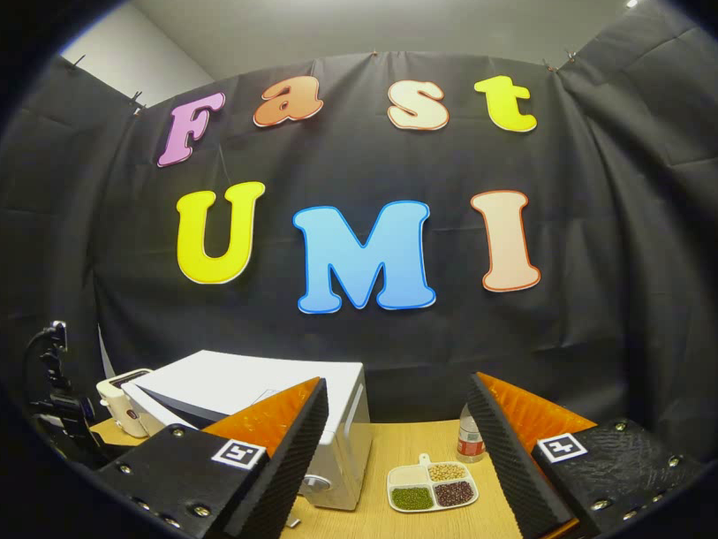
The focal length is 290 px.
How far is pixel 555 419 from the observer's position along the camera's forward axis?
0.08 metres

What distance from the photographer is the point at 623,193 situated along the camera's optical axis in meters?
0.50

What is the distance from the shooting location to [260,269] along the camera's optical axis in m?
0.73

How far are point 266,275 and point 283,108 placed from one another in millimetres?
576

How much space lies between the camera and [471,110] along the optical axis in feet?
2.22

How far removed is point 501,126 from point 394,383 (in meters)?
0.89

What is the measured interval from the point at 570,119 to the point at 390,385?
108.6cm

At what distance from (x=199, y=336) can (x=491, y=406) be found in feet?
2.79

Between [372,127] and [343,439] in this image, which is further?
[372,127]

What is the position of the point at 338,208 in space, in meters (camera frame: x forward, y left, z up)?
(0.709, 0.054, 0.178)

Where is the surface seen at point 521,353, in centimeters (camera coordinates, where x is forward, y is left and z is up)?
(63.0, -42.4, -26.1)

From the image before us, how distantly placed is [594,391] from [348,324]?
795 millimetres

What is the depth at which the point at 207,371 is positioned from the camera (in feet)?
1.58

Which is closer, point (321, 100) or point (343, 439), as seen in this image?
point (343, 439)

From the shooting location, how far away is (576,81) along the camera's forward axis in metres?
0.54

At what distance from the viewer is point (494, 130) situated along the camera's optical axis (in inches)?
26.24

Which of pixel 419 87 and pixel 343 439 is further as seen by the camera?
pixel 419 87

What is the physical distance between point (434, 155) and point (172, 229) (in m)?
0.82

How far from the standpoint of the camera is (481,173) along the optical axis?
2.195 feet

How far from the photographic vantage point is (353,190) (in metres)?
0.71

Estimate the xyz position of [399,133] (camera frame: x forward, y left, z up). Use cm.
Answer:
(69.8, -10.4, 42.8)
